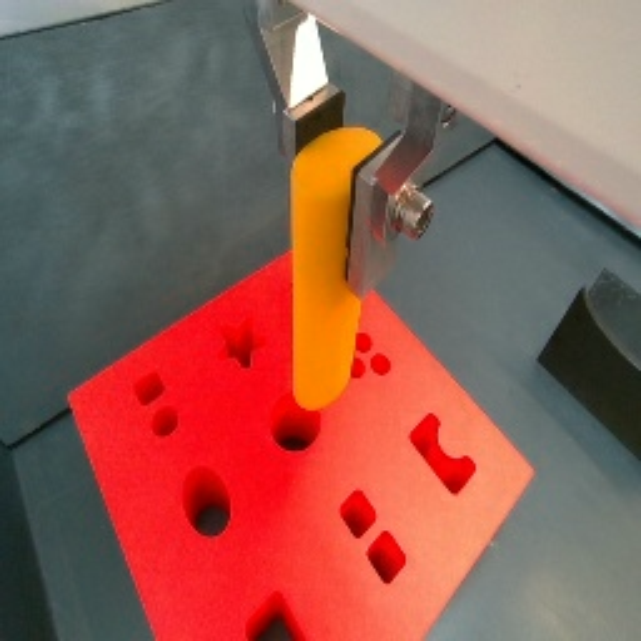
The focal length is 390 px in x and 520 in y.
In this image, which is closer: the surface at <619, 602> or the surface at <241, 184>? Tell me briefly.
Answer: the surface at <619, 602>
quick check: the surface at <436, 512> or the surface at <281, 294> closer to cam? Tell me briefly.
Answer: Looks like the surface at <436, 512>.
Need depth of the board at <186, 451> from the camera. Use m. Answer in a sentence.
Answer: It's 0.256 m away.
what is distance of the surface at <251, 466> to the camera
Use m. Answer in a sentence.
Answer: It's 0.254 m away.
